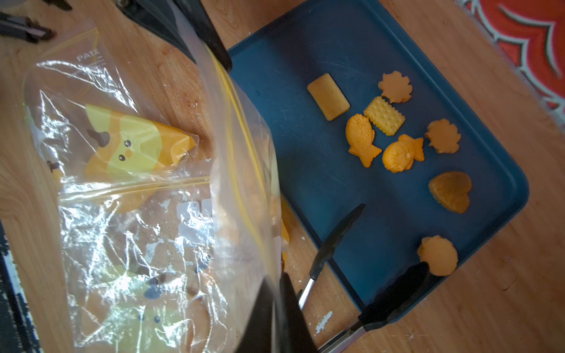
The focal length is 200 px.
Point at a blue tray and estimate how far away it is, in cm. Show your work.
Position in the image: (342, 38)
Edge pixels: (285, 197), (451, 86)
Span in the image = √((451 − 285)² + (197 − 86)²) = 200 px
Real span ≈ 27.1 cm
Depth = focal length × real span ÷ span in the image = 200 × 27.1 ÷ 200 = 27.1 cm
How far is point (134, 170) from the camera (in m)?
0.239
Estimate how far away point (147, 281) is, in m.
0.236
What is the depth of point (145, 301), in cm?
23.4
